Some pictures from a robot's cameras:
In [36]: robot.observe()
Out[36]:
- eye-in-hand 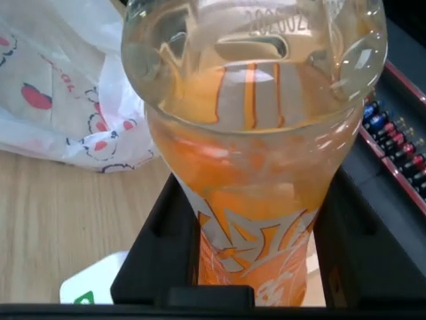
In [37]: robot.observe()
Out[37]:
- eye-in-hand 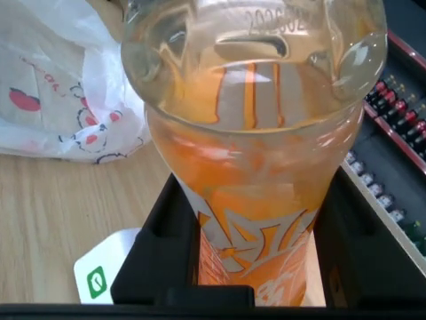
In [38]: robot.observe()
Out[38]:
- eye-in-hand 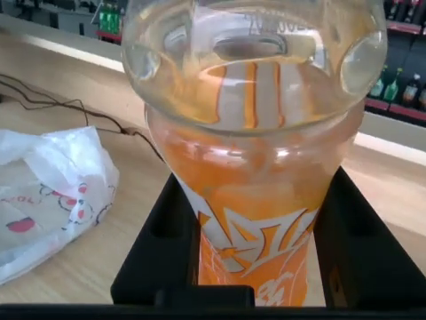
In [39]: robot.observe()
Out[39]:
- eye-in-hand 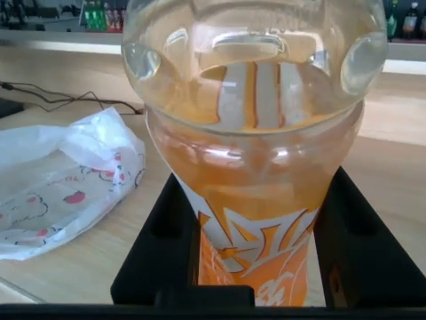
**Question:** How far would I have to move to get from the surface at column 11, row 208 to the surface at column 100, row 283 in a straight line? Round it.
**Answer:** Best guess: 0.2 m.

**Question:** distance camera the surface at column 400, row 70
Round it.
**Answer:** I'd say 0.4 m.

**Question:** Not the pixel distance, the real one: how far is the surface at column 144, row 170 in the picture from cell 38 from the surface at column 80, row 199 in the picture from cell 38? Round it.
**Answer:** roughly 0.2 m

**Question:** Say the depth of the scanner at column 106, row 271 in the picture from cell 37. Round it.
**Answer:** 0.2 m or so.

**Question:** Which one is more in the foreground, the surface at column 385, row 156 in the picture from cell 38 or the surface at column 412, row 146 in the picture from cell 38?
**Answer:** The nearer one is the surface at column 412, row 146 in the picture from cell 38.

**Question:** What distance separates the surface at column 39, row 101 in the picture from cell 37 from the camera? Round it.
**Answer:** It's roughly 0.3 m from the lens.

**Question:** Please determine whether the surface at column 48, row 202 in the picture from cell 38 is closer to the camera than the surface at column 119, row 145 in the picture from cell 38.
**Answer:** Yes

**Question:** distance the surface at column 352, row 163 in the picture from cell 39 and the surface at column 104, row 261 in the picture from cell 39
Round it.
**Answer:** Best guess: 0.4 m.

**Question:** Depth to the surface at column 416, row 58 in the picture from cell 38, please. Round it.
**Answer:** Somewhere near 1.5 m.

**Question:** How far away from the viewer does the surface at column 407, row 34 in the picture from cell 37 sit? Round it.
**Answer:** I'd say 1.7 m.

